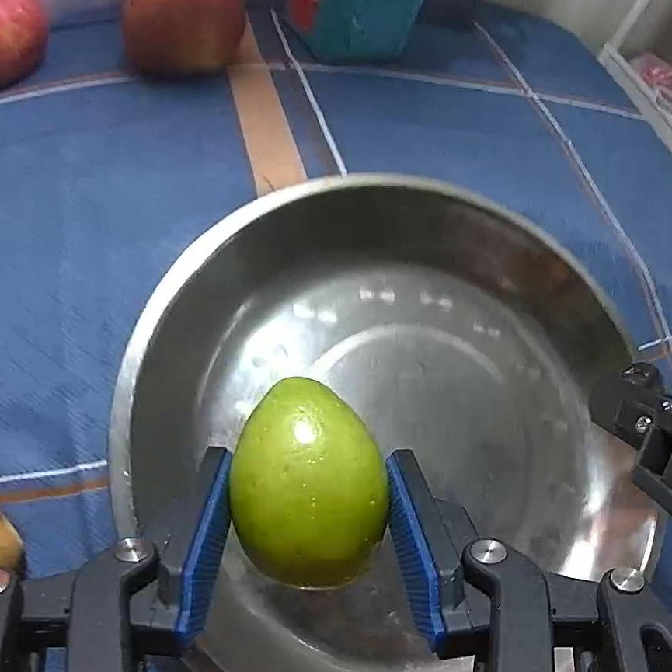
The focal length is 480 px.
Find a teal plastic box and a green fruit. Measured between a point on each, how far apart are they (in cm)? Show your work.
Teal plastic box: pixel (353, 3), depth ~ 24.3 cm
Green fruit: pixel (310, 494), depth ~ 9.5 cm
Difference in the image plane ~ 23.9 cm
Depth difference = 24.3 - 9.5 = 14.8 cm
Straight-line distance = sqrt(difference in the image plane**2 + depth difference**2) = sqrt(23.9**2 + 14.8**2) = 28.1 cm
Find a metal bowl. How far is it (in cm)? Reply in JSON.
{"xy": [465, 336], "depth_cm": 21.5}
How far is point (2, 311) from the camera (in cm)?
17.7
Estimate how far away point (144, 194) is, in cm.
21.1
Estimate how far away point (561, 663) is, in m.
0.127
